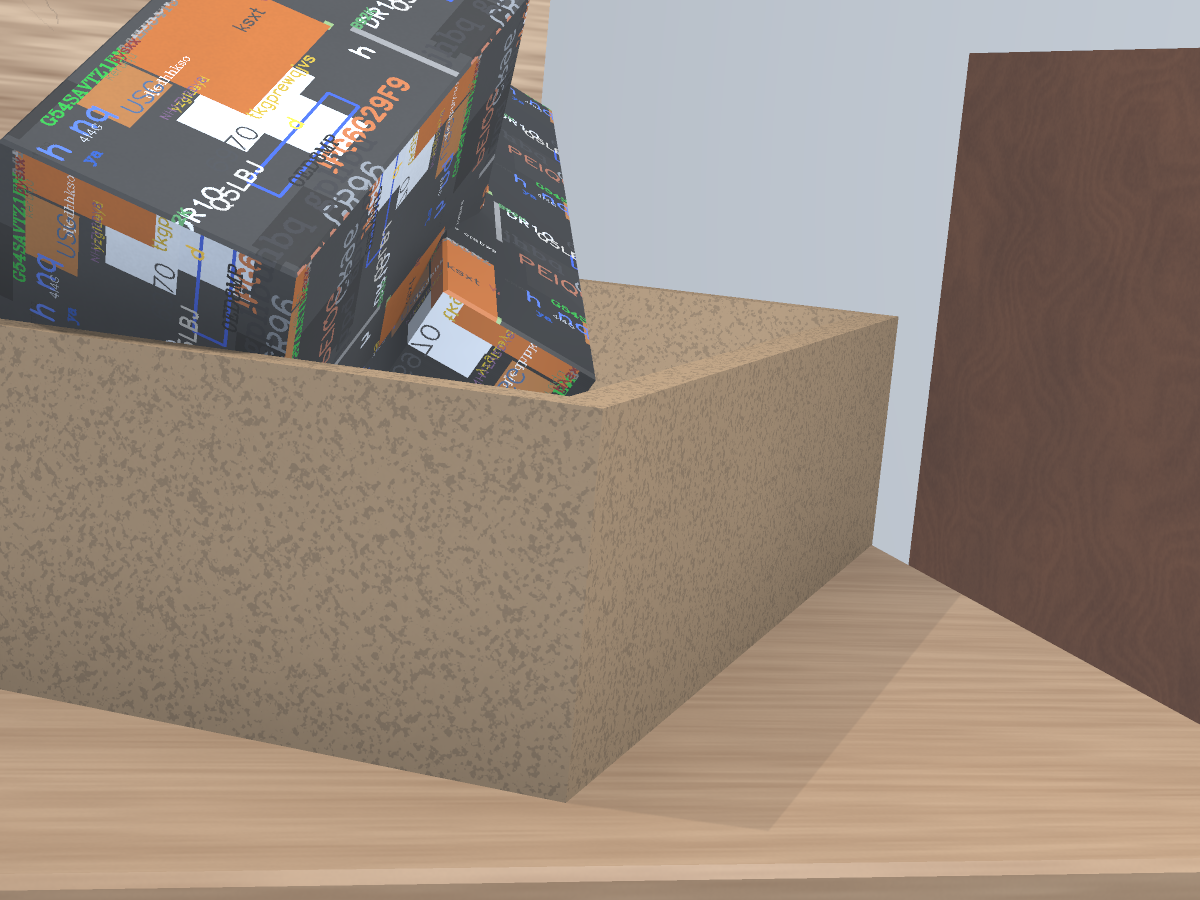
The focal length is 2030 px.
Depth to pixel <171, 18>, please. Use centimeters. A rough figure will do. Reply in plain English.
=> The camera is separated from pixel <171, 18> by 43 centimeters.
Depth to pixel <675, 429>, please. Use centimeters. A rough figure will do. Reply in plain English.
=> The camera is separated from pixel <675, 429> by 42 centimeters.
Depth to pixel <331, 251>, please. Use centimeters. A rough figure will do. Reply in plain English.
=> The camera is separated from pixel <331, 251> by 41 centimeters.
Depth to pixel <1114, 170>, please. Use centimeters. A rough figure will do. Reply in plain English.
=> The camera is separated from pixel <1114, 170> by 95 centimeters.
Depth to pixel <55, 30>, please. Use centimeters. A rough figure will do. Reply in plain English.
=> The camera is separated from pixel <55, 30> by 107 centimeters.
Depth to pixel <1046, 885>, please. Use centimeters. A rough figure will do. Reply in plain English.
=> The camera is separated from pixel <1046, 885> by 37 centimeters.
